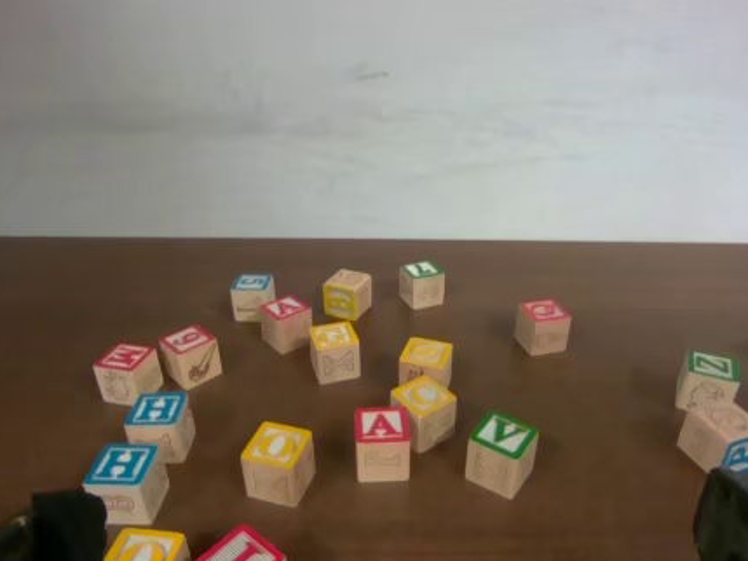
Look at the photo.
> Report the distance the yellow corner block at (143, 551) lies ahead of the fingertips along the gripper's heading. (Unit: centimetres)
10.6 cm
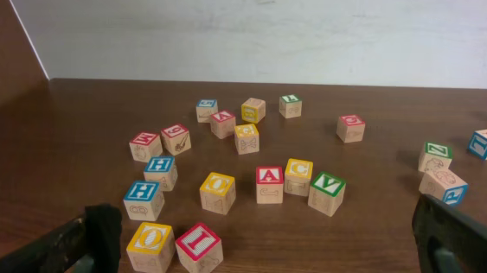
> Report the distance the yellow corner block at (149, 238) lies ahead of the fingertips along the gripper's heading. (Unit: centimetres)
10.6 cm
